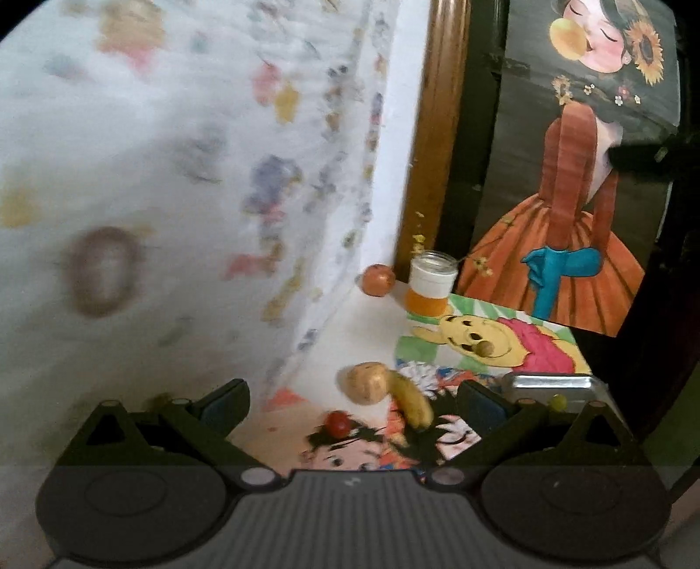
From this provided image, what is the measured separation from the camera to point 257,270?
207 millimetres

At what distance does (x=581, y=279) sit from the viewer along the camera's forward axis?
77.3cm

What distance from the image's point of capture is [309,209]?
26.2 cm

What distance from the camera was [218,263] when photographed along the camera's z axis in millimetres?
164

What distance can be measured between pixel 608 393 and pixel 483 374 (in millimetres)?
229

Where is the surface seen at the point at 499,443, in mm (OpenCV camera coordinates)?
(37, 35, 70)

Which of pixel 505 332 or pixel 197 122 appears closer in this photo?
pixel 197 122

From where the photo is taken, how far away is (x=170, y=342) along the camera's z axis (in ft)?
0.461

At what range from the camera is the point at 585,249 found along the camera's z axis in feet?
2.416

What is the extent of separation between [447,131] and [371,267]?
1.020 feet

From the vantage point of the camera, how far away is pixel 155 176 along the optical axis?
0.337ft

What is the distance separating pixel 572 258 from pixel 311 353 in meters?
0.770

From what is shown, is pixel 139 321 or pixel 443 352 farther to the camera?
pixel 443 352

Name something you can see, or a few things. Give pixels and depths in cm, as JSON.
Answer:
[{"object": "cherry tomato", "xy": [337, 423], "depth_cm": 32.7}, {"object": "green grape", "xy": [558, 401], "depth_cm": 38.1}, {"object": "banana", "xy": [411, 405], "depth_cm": 36.1}, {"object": "metal tray", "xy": [549, 381], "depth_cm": 43.1}, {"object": "brown round fruit", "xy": [366, 381], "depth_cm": 36.1}]

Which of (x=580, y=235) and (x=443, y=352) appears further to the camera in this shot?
(x=580, y=235)

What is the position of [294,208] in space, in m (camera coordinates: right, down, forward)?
(-0.044, -0.071, 0.235)

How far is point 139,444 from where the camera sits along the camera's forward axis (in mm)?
62

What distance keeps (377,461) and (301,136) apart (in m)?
0.308
